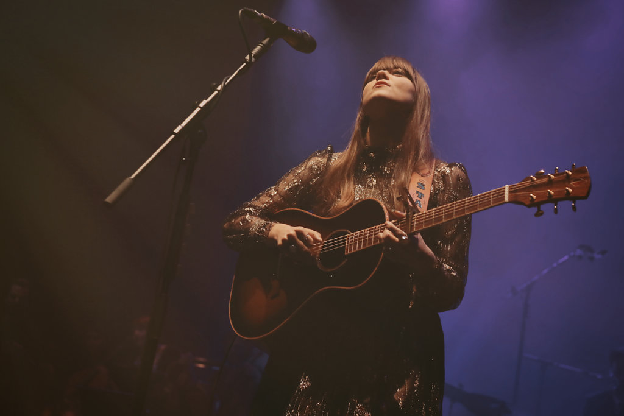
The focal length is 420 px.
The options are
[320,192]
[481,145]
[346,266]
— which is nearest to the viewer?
[346,266]

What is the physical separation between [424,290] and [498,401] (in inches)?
167

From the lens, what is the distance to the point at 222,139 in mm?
6992

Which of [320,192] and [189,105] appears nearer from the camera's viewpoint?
[320,192]

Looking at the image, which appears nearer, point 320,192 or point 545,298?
point 320,192

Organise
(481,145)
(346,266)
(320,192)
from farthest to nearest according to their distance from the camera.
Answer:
1. (481,145)
2. (320,192)
3. (346,266)

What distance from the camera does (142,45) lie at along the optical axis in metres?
5.73

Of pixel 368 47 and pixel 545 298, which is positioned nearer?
pixel 368 47

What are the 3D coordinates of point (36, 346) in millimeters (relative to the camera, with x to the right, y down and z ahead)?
(-3888, 1950, 5965)

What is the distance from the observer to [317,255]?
2164 mm

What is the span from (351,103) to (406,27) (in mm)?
1480

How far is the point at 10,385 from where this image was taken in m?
5.00

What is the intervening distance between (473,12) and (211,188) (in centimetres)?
518

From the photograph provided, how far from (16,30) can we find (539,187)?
5.84 meters

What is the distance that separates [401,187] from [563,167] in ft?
21.4

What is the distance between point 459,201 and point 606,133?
6561mm

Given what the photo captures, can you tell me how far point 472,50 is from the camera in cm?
700

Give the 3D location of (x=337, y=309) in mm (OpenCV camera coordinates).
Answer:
(116, 466, 1948)

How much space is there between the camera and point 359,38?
22.8 feet

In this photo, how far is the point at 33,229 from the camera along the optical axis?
596 centimetres

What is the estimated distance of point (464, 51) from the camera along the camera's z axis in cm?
701

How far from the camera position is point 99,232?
657 cm

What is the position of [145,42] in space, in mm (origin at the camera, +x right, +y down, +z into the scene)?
(-2251, -2239, 5734)
